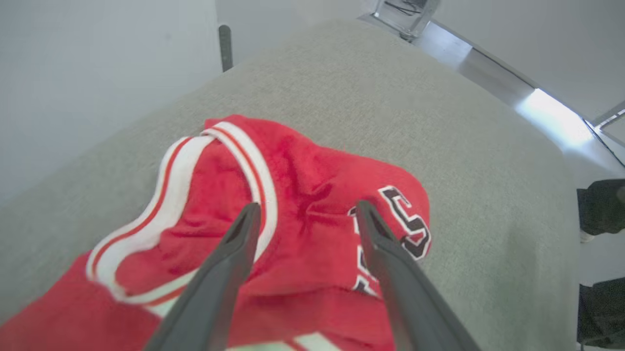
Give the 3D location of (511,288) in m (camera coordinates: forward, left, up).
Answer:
(0.238, -0.207, -0.126)

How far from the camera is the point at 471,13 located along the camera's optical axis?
1.107 m

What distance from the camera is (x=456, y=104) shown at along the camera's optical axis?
41.5cm

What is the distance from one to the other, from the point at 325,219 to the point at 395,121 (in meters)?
0.237

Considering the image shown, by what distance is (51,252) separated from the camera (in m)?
0.166

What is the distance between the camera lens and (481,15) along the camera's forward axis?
1087 millimetres

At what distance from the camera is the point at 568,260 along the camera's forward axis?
281 millimetres

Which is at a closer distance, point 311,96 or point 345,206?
point 345,206

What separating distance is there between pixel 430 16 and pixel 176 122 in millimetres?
1412

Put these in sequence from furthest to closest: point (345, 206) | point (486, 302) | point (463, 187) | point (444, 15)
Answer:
point (444, 15) → point (463, 187) → point (486, 302) → point (345, 206)

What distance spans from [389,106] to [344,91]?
0.070 metres

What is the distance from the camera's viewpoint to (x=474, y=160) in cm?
33.9

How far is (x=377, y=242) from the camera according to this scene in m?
0.079

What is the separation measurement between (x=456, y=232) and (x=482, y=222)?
0.049 meters

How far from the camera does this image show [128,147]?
233mm

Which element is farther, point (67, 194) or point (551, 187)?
point (551, 187)

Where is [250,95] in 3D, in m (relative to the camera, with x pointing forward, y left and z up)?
(0.305, 0.078, 0.092)

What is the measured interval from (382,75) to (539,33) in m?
1.135

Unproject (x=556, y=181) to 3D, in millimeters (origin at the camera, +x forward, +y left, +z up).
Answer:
(366, -392, -22)

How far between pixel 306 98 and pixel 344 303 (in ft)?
0.852

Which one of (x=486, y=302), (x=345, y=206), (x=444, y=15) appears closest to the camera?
(x=345, y=206)

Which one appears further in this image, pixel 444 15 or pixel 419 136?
pixel 444 15

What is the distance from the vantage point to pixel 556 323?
0.232 m
